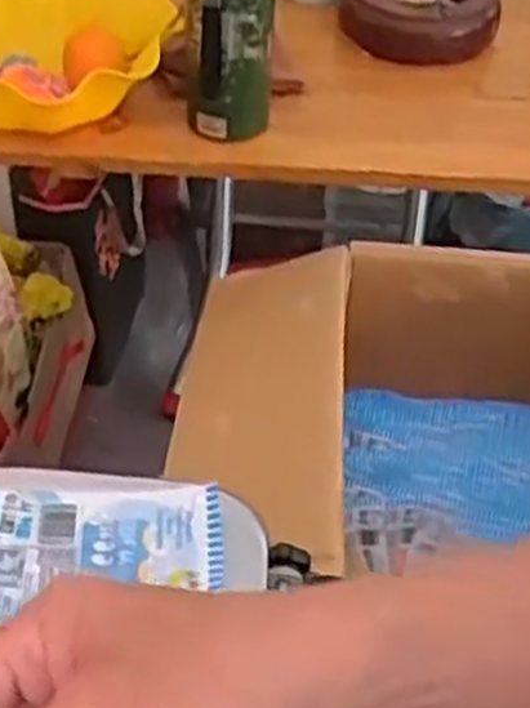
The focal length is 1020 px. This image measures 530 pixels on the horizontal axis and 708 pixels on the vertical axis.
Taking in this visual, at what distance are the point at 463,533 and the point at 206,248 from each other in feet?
2.88

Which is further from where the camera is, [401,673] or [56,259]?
[56,259]

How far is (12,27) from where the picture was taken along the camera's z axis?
1026 mm

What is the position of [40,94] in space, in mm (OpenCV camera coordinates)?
(-199, -230, 905)

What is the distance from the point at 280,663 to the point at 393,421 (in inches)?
25.82

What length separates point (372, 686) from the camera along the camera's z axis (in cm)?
31.4

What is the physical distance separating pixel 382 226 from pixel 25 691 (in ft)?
4.51

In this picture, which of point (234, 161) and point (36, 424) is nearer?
point (234, 161)

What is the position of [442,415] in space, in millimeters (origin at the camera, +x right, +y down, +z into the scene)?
(168, 58, 963)

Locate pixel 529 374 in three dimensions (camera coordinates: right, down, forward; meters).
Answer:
(0.243, 0.019, 0.939)

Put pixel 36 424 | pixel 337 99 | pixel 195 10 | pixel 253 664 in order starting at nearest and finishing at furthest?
pixel 253 664 → pixel 195 10 → pixel 337 99 → pixel 36 424

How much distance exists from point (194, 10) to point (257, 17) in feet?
0.17

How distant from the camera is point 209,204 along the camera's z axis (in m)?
1.57

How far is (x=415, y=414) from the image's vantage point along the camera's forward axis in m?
0.96

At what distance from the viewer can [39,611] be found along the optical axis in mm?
326

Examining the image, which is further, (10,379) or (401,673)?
(10,379)

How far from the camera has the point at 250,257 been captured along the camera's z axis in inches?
67.24

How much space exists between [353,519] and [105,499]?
1.466 ft

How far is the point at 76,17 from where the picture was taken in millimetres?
1018

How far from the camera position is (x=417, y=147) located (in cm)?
97.0

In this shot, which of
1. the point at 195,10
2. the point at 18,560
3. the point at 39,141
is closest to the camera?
the point at 18,560

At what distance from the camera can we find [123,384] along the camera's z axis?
4.928 ft

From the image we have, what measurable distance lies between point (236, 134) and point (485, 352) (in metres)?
0.30
